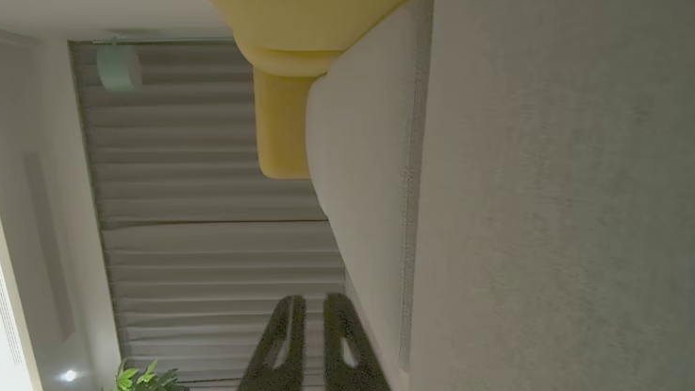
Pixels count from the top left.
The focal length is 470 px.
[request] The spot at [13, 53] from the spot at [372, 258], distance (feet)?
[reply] 11.7 ft
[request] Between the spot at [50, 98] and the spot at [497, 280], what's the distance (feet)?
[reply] 13.4 ft
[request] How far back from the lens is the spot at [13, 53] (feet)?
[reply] 10.5 ft
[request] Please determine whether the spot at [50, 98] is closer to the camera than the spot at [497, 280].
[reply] no
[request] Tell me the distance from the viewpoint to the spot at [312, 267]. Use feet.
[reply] 13.2 ft
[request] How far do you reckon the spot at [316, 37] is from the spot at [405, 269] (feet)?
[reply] 2.5 ft
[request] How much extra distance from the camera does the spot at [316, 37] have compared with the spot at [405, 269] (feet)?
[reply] 1.9 ft
